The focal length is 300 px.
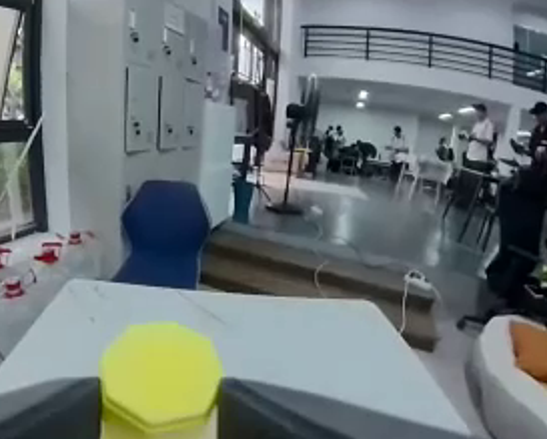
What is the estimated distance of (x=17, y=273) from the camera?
91.7cm

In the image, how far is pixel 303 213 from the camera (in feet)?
11.463

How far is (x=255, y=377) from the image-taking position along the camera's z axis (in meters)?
0.436

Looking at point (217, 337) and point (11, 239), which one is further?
point (11, 239)

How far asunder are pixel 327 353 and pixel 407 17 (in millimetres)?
7428

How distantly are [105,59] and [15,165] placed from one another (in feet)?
3.166

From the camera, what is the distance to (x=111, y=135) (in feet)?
4.305

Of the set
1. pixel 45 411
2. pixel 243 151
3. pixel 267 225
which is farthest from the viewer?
pixel 243 151

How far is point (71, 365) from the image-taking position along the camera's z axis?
346 mm

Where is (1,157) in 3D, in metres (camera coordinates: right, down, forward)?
(-1.598, -0.414, 1.306)

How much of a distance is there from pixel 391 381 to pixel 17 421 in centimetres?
55.5

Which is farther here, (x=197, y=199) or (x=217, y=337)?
(x=197, y=199)

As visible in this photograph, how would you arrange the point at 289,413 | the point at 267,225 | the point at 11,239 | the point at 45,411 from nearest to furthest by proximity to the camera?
the point at 45,411 → the point at 289,413 → the point at 11,239 → the point at 267,225

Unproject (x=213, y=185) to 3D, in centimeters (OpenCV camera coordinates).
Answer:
(-46.9, -27.6, 240.8)

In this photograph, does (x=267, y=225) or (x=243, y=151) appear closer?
(x=267, y=225)

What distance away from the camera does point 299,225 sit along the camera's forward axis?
311.2 cm

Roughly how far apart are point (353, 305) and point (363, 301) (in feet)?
0.120

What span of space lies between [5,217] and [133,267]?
1044 millimetres

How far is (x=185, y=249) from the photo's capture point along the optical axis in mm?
1460

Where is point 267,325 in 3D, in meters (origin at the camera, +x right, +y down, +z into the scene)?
(-0.005, 0.200, 0.570)

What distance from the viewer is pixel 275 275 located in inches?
89.14

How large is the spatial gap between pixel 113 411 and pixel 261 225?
2854 millimetres

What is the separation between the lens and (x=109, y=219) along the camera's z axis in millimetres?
1429
